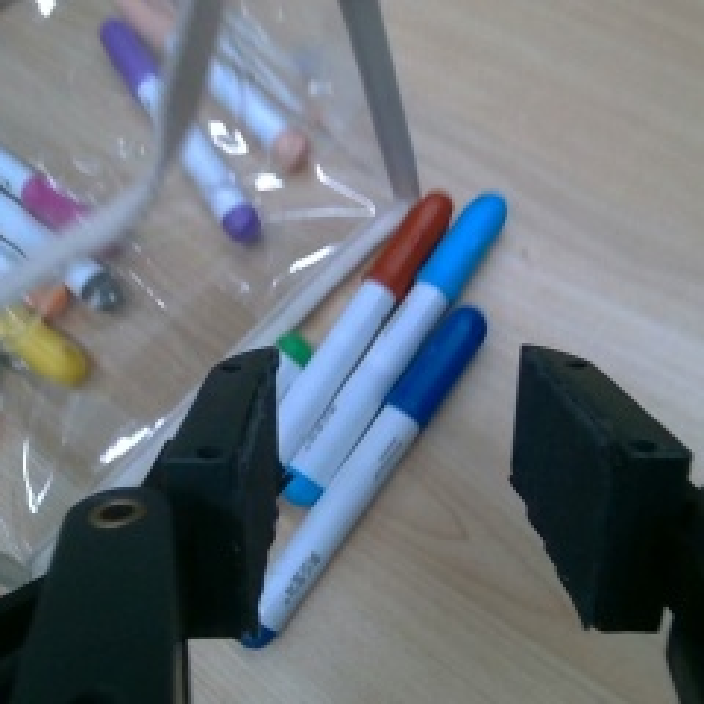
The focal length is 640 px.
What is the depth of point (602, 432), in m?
0.076
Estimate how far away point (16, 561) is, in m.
0.212
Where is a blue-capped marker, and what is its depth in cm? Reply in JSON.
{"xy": [453, 265], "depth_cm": 23.1}
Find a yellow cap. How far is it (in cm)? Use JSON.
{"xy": [51, 353], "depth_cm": 24.3}
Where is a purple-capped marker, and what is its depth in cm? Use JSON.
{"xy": [133, 60], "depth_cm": 27.9}
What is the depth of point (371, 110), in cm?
20.5
